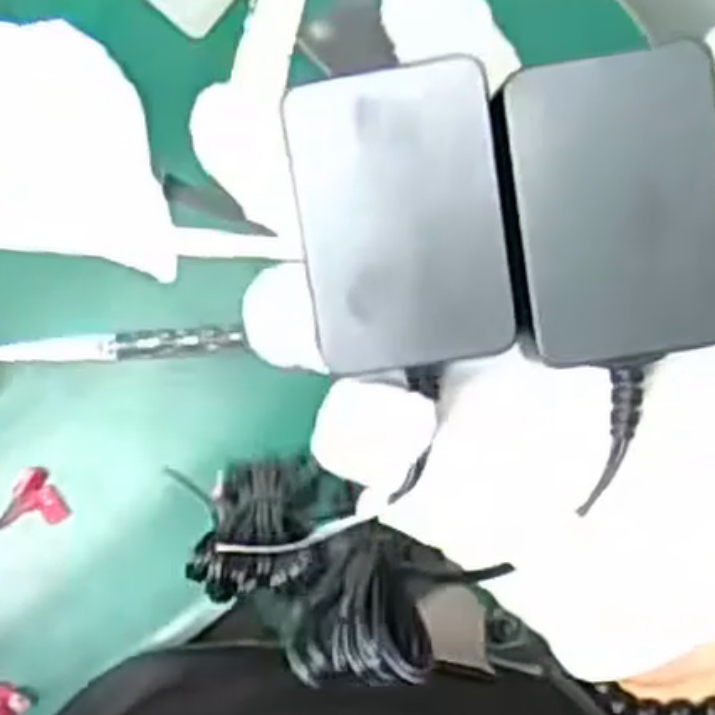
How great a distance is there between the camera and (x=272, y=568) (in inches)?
12.04

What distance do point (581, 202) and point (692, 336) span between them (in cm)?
3.4

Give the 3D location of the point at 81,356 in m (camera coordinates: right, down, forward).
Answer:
(-0.124, 0.000, 0.524)

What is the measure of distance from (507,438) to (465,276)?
0.049 m

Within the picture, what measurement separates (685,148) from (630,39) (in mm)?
371

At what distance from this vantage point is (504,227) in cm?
22.8

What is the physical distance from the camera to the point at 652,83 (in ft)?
0.743

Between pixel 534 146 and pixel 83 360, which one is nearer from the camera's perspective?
pixel 534 146

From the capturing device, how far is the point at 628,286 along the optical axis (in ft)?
0.745

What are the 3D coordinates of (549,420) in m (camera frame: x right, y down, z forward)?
(0.042, 0.014, 0.259)

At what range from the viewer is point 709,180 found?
0.736ft

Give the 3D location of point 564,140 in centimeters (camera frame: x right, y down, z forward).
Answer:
(3.8, -4.0, 22.6)

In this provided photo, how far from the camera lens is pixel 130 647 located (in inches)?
20.27

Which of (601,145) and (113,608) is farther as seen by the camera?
(113,608)

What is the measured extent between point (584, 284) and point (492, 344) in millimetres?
21

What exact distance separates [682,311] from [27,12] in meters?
0.399

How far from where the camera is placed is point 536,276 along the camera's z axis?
22.8 cm

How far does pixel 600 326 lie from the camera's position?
22.9cm

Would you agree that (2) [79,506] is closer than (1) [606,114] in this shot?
No

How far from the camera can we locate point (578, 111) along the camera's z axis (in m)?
0.227

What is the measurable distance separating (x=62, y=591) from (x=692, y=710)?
0.334 meters
